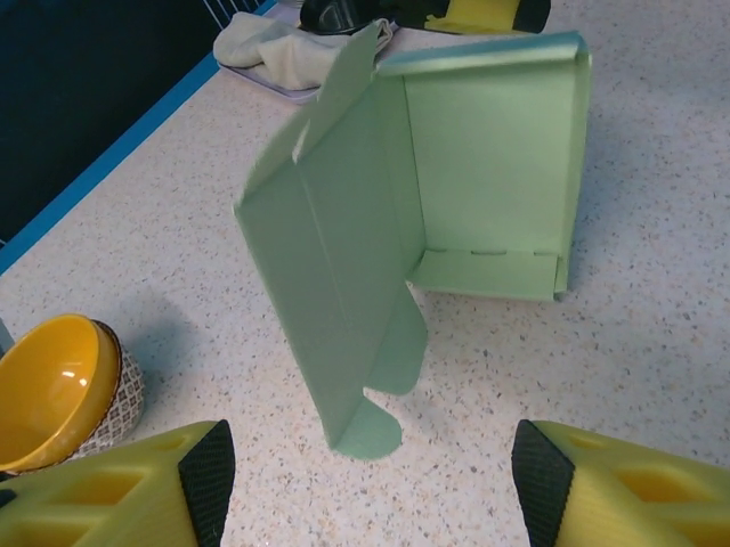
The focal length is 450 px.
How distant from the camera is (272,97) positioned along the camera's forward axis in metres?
0.539

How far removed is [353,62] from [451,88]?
70 millimetres

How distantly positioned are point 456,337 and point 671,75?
290 millimetres

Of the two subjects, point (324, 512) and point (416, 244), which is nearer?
point (324, 512)

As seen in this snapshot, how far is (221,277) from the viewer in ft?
1.360

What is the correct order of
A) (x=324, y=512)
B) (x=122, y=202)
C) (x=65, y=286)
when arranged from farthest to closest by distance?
(x=122, y=202) → (x=65, y=286) → (x=324, y=512)

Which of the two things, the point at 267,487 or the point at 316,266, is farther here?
the point at 267,487

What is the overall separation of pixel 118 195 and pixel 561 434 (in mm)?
585

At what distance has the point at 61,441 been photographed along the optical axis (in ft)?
0.925

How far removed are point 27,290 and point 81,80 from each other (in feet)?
0.910

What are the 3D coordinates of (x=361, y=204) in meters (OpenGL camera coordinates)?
(-0.003, 0.037, -0.225)

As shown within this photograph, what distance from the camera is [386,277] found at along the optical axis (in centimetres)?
26.9

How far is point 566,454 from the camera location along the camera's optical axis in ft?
0.238

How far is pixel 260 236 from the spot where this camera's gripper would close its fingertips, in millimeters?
89

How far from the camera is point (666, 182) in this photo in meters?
0.322

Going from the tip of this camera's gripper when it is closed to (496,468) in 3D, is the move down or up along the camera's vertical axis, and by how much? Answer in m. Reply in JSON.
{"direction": "down", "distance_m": 0.079}

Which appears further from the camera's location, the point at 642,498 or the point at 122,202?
the point at 122,202

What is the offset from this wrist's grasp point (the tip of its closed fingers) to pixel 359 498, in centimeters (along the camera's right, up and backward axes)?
(-0.6, -10.5, -18.7)

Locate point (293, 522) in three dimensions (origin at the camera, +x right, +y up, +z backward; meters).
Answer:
(-0.047, -0.157, -0.285)

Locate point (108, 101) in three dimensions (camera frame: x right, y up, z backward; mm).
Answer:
(-351, 240, -603)

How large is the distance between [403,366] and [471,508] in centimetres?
9.5

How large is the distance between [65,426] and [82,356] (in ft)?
0.269

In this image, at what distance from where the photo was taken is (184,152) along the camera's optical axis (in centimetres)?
54.0

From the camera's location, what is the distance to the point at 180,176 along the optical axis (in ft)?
1.698

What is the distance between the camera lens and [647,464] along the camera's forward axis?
0.069 meters

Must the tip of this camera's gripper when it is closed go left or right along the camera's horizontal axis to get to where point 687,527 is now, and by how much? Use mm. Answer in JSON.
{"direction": "right", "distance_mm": 39}

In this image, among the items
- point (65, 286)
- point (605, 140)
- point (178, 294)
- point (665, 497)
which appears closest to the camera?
point (665, 497)
